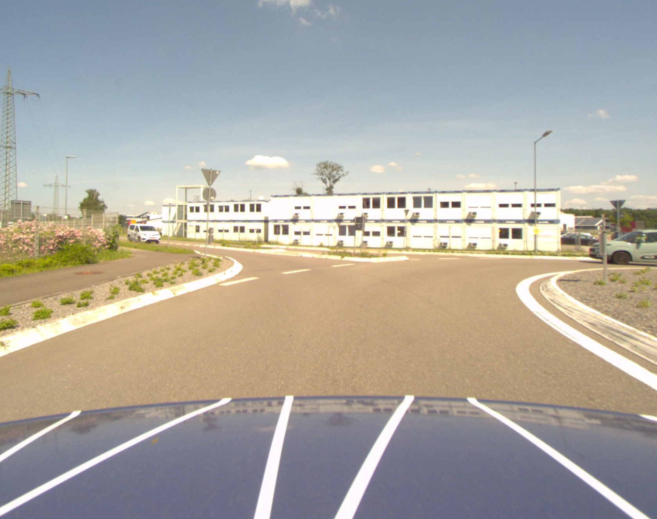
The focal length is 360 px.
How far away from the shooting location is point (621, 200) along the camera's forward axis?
2717 cm

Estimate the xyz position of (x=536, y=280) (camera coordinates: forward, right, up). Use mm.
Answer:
(11351, 6028, -543)

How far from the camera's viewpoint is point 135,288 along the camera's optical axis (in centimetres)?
824

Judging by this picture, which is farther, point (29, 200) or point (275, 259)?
point (29, 200)

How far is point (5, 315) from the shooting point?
17.5 feet

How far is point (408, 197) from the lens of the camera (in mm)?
35188

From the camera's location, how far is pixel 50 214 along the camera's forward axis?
36.3 feet

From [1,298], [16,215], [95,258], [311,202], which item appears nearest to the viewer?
[1,298]

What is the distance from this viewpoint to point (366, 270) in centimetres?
1381

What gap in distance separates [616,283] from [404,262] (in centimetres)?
931

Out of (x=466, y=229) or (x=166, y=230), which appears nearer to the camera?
(x=466, y=229)

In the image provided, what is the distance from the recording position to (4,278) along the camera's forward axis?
8.82 m

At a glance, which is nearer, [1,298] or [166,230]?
[1,298]

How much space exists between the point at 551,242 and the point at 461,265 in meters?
21.1

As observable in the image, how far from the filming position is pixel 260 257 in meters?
19.2

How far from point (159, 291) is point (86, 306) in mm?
1646

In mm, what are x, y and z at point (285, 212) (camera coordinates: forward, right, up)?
(37486, -4769, 5110)

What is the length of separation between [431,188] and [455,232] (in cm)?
522

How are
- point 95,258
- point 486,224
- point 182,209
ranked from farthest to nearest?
point 182,209
point 486,224
point 95,258

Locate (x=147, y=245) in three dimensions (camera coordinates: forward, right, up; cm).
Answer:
(2453, -1322, 103)

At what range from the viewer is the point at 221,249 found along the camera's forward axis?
24.7m

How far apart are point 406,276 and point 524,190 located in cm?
2614

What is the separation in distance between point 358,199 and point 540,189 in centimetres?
1577
